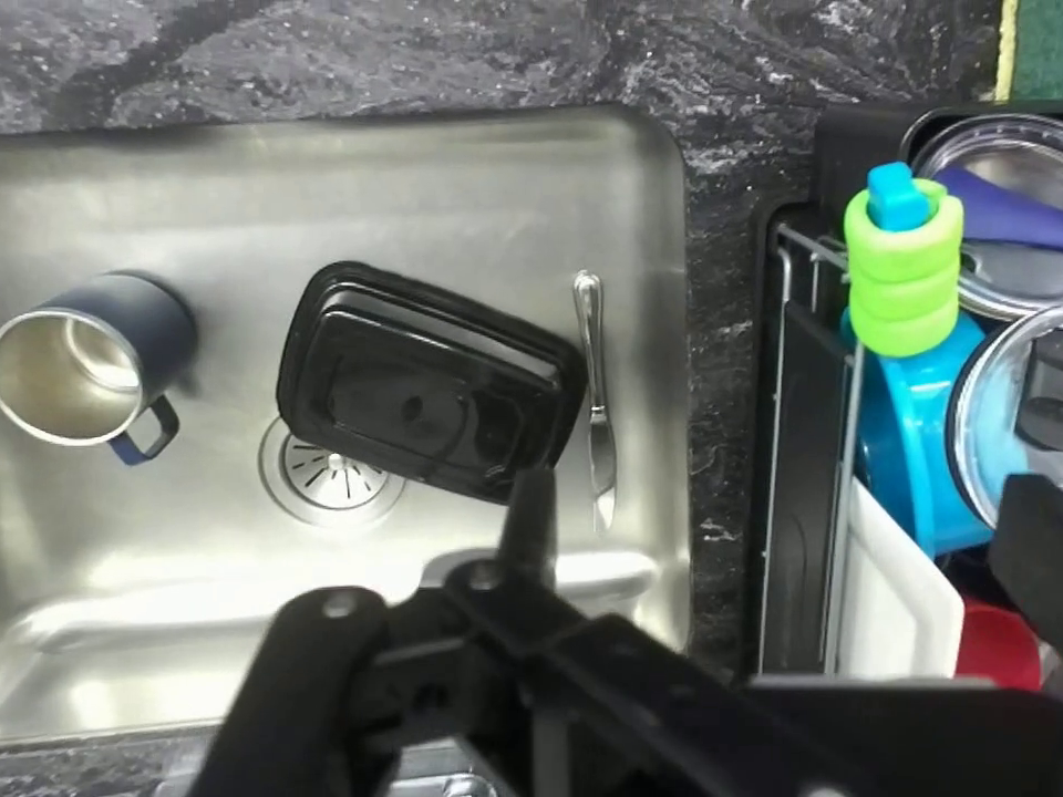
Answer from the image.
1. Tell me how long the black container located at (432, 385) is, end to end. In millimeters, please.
221mm
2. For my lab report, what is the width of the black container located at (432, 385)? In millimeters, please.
147mm
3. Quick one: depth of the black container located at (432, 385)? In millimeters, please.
594mm
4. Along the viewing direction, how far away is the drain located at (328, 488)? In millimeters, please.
674mm
